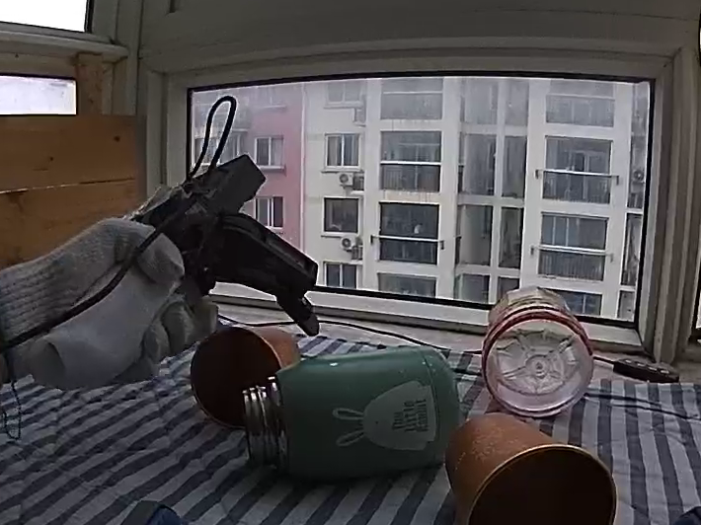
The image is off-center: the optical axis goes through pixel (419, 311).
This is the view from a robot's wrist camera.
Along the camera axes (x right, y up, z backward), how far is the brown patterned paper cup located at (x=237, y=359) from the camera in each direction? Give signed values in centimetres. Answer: (-13.5, -1.8, -42.8)
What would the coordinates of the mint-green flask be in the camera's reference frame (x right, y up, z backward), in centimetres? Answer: (-2.2, -4.3, -34.9)
